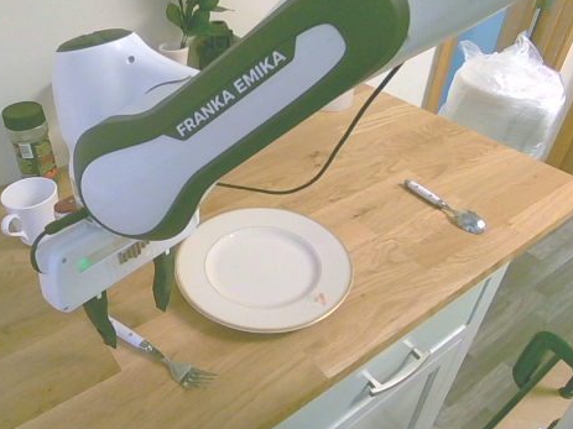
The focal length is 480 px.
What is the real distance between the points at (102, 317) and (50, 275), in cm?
10.0
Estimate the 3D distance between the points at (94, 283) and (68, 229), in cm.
6.8
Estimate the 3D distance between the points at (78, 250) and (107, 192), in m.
0.160
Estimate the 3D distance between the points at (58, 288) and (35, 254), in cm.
4.2
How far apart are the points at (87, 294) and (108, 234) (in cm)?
6.8
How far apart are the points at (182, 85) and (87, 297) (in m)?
0.244
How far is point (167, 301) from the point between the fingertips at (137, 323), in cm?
4.6
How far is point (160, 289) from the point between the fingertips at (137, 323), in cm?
4.9
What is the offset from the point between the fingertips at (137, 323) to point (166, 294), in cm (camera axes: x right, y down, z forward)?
3.5, -3.5, 0.6
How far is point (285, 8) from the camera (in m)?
0.266
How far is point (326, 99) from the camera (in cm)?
28.0
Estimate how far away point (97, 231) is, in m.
0.480
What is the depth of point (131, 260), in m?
0.530
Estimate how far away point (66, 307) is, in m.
0.483
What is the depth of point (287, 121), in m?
0.289
